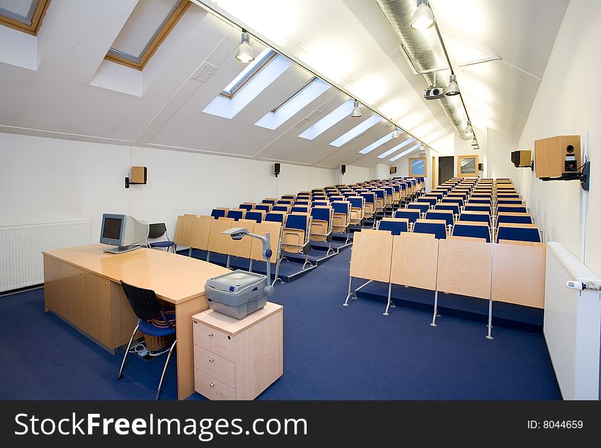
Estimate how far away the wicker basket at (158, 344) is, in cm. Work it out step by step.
Edge pixels: (144, 340), (170, 341)
Physical span ~ 23.1 cm
Span in the image = sqrt((170 - 144)**2 + (341 - 340)**2) = 26 px
Focal length ~ 320 px
Depth = focal length * physical span / span in the image = 320 * 23.1 / 26 = 284.3 cm
